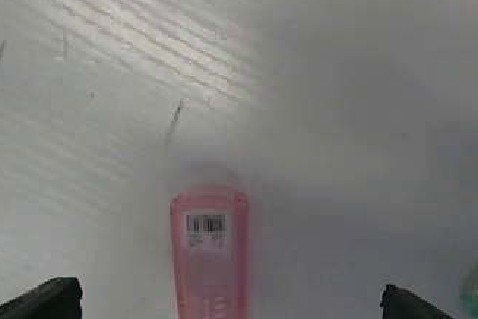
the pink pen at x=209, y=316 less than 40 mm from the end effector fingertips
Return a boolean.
false
